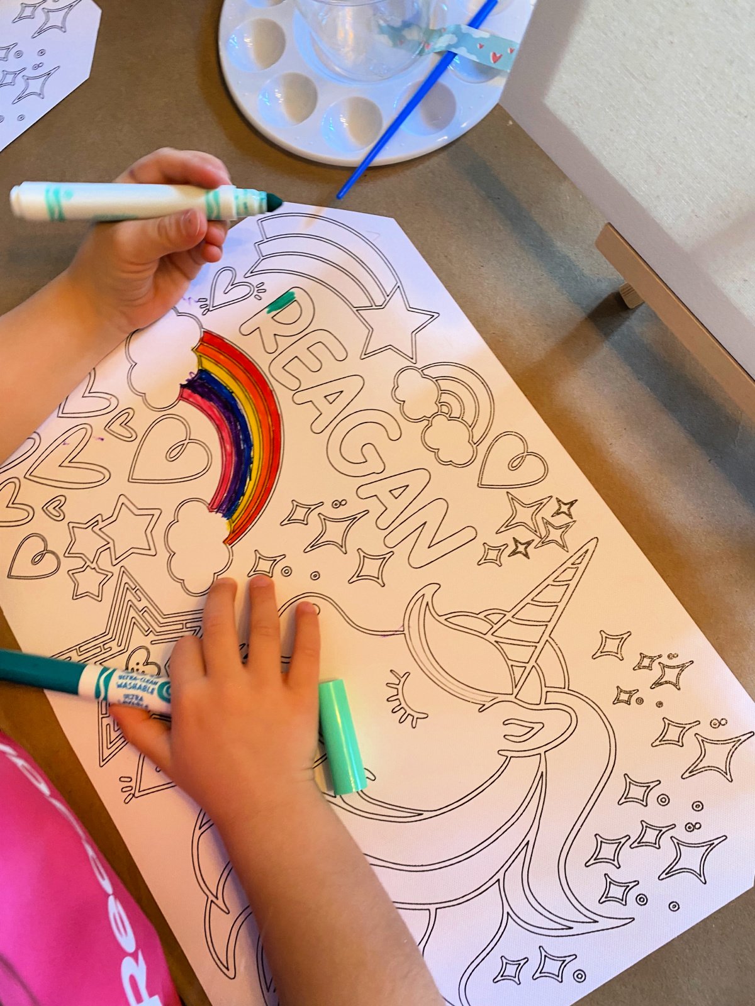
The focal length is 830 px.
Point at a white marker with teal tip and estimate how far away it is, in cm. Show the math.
Pixel: (133, 200)
Edge pixels: (10, 200), (282, 202)
Size in the image = sqrt((282 - 10)^2 + (202 - 200)^2) = 272 px
Real size ≈ 12.0 cm
Depth = focal length * real size / size in the image = 830 * 12.0 / 272 = 36.6 cm
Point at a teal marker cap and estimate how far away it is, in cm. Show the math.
Pixel: (340, 739)
Edge pixels: (329, 681), (352, 792)
Size in the image = sqrt((352 - 329)^2 + (792 - 681)^2) = 113 px
Real size ≈ 5.2 cm
Depth = focal length * real size / size in the image = 830 * 5.2 / 113 = 38.2 cm
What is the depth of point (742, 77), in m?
0.275
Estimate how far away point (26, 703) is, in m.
0.397
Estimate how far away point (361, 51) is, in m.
0.447
